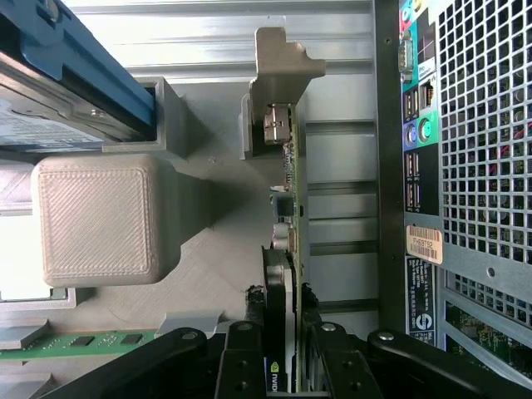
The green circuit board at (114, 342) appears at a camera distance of 19.4 cm.
